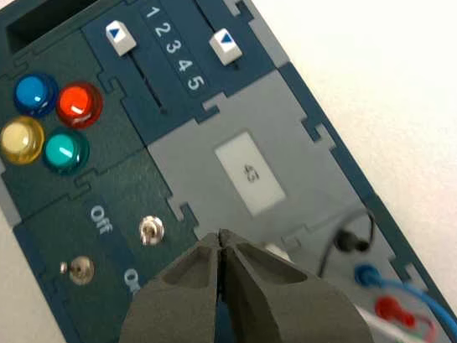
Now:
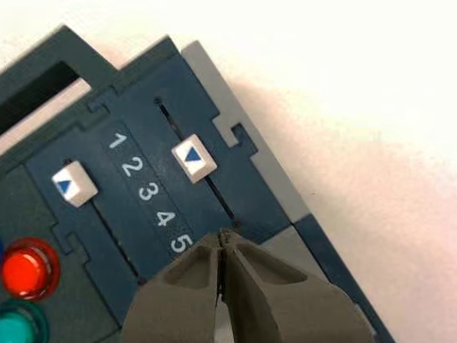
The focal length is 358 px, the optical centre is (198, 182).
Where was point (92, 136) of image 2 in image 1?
[134, 8]
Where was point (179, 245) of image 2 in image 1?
[194, 85]
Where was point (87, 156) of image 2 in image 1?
[129, 21]
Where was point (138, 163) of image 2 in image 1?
[167, 27]
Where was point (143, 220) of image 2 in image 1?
[168, 67]
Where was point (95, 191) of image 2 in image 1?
[134, 44]
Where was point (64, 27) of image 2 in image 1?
out of view
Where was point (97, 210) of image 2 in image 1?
[134, 59]
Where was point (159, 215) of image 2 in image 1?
[180, 62]
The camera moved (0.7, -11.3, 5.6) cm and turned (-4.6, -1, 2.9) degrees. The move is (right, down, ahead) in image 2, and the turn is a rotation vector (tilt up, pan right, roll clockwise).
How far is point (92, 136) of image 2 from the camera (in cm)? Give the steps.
Match in image 1: (134, 8)
Lens distortion: small
Without the rotation = (134, 8) rotated by (4.6, 1, -2.9) degrees = (128, -25)
Parallax in y = -25 − 136 = -161 px
Pixels from centre = -25 − 182 = -207 px
Depth = (focal length × move down − pixels from centre × move ahead) ÷ parallax = (358 × (-11.3) − (-207) × 5.6) ÷ (-161) = (-4045.4 − (-1159.2)) ÷ (-161) = -2886.2 ÷ (-161) = 17.9 cm
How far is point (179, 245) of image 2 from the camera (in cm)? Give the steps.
Match in image 1: (194, 85)
Lens distortion: small
Without the rotation = (194, 85) rotated by (4.6, 1, -2.9) degrees = (194, 54)
Parallax in y = 54 − 245 = -191 px
Pixels from centre = 54 − 182 = -128 px
Depth = (focal length × move down − pixels from centre × move ahead) ÷ parallax = (358 × (-11.3) − (-128) × 5.6) ÷ (-191) = (-4045.4 − (-716.8)) ÷ (-191) = -3328.6 ÷ (-191) = 17.4 cm
